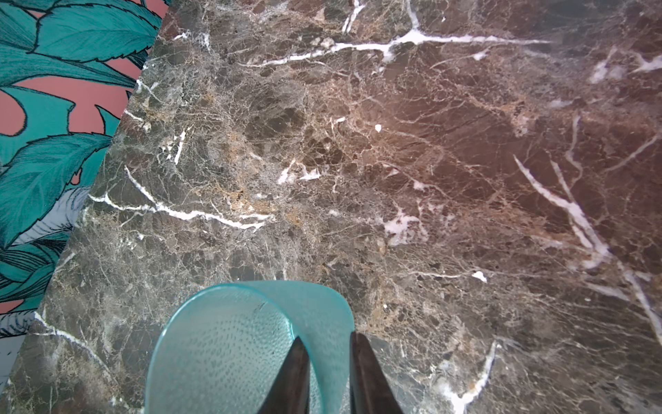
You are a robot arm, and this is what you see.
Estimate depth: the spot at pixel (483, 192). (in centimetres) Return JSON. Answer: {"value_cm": 17.4}
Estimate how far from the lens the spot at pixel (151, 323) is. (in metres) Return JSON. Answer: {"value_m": 0.249}
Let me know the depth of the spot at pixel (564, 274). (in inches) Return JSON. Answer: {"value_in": 6.0}
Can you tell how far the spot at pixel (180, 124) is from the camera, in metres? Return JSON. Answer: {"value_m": 0.286}
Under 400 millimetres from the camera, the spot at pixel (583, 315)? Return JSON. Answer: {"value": true}
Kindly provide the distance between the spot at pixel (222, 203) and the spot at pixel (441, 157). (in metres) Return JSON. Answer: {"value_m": 0.214}
